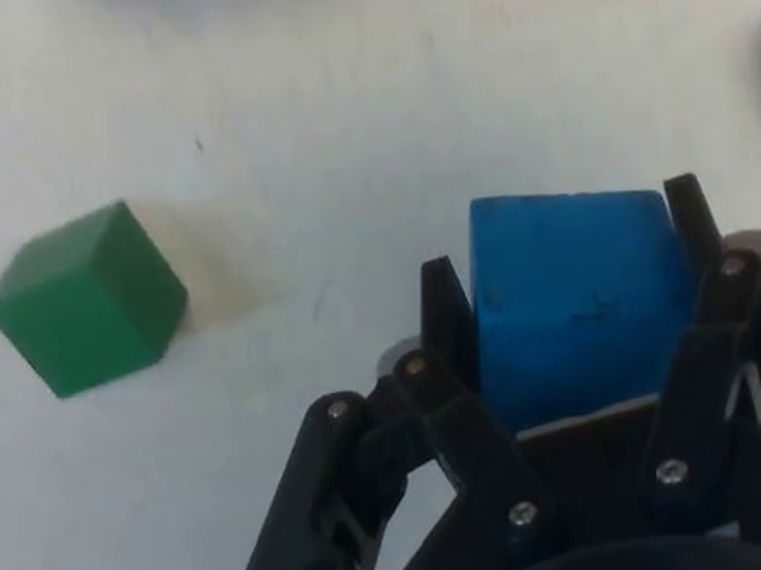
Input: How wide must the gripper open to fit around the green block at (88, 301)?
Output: About 6.8 centimeters
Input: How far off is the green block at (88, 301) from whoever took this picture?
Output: About 39.2 centimeters
